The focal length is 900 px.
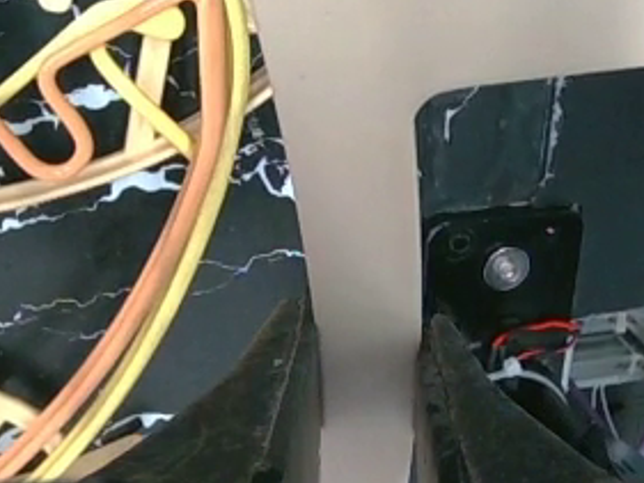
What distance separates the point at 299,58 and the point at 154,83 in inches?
7.93

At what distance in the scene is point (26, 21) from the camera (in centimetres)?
28.9

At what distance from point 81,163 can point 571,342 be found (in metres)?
0.23

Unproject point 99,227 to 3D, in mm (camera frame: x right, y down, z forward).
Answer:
(-78, -5, 325)

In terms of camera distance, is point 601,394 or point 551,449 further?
point 601,394

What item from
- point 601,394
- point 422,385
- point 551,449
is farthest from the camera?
point 601,394

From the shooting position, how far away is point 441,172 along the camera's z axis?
0.35 meters

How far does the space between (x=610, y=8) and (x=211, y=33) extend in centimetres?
18.3

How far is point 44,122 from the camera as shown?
304mm

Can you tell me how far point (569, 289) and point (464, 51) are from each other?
0.990 ft

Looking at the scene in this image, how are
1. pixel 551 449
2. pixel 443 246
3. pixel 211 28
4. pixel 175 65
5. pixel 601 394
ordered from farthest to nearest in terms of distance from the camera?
pixel 601 394, pixel 443 246, pixel 175 65, pixel 211 28, pixel 551 449

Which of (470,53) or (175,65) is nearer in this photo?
(470,53)

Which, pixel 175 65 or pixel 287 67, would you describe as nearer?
pixel 287 67

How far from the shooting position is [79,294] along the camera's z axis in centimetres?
33.4

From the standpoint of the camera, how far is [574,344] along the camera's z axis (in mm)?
398

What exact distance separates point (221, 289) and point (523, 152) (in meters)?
0.13

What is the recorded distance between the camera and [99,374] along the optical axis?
30.7 centimetres

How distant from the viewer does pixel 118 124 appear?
1.015 feet

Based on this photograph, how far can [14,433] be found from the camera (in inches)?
13.79

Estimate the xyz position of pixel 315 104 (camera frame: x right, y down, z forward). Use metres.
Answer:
(-0.001, -0.016, 0.105)

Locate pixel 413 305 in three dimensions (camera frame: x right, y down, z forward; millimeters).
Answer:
(13, 9, 125)

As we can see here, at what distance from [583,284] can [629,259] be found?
0.02 m

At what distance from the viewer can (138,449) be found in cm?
9.1
